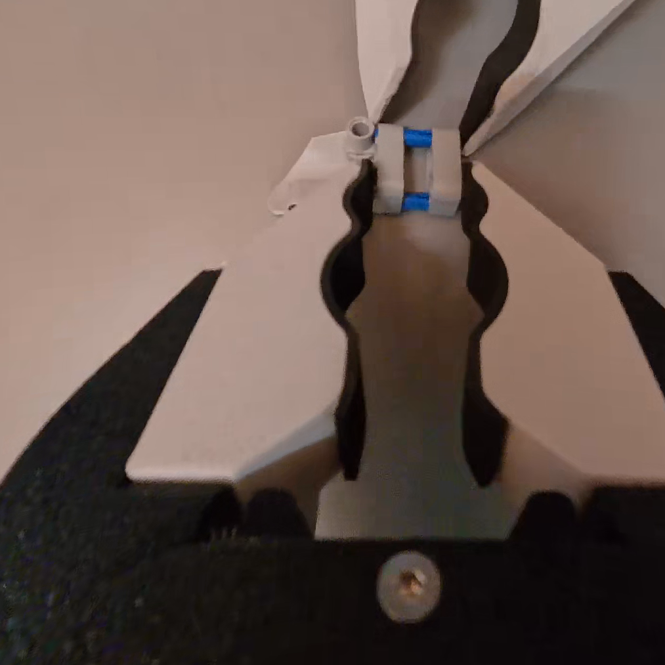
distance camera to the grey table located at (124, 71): 5.9 in.
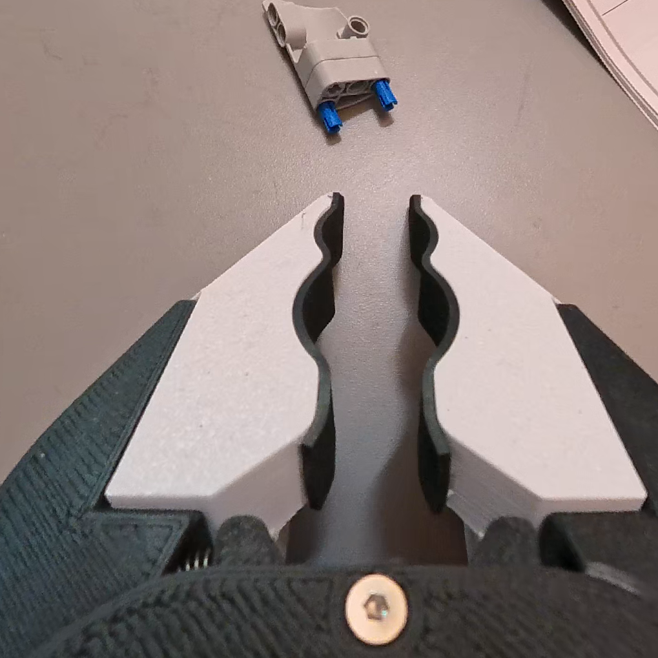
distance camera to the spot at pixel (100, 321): 6.0 in.
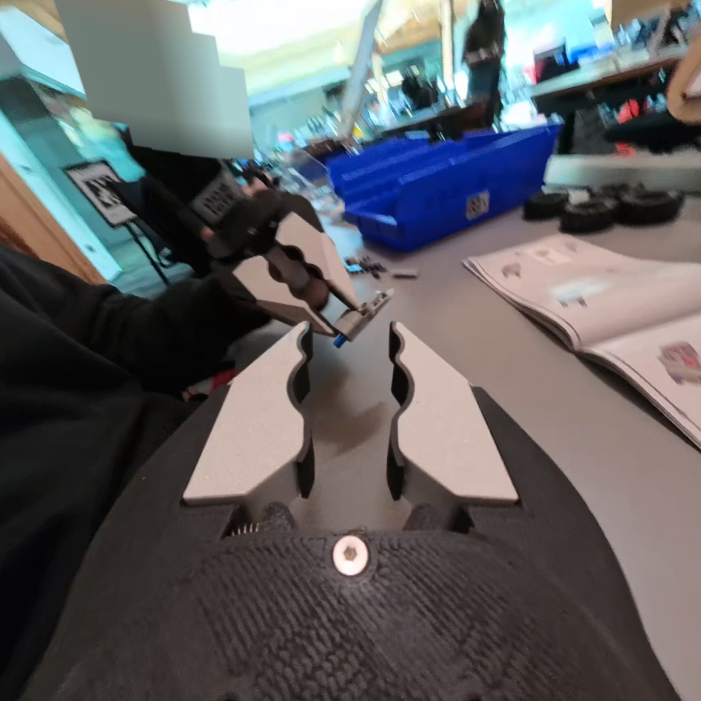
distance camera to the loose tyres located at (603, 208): 13.5 in.
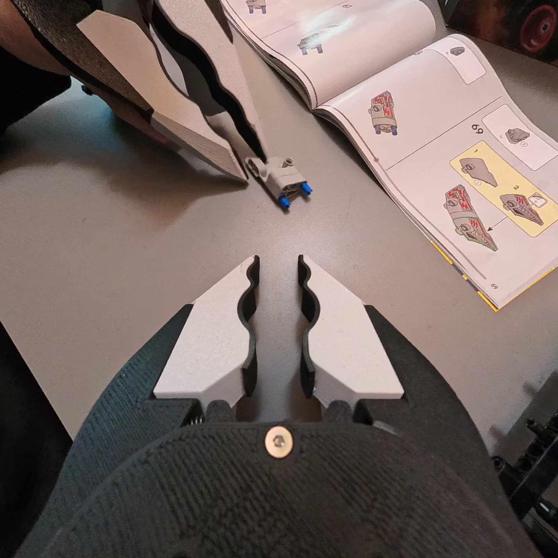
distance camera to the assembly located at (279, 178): 6.3 in.
